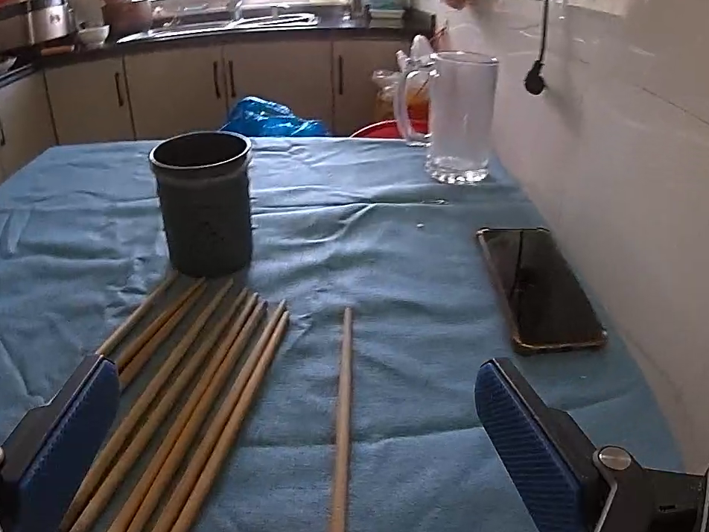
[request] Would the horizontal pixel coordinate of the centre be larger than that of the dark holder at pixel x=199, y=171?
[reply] Yes.
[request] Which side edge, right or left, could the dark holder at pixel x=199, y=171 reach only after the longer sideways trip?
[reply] Right.
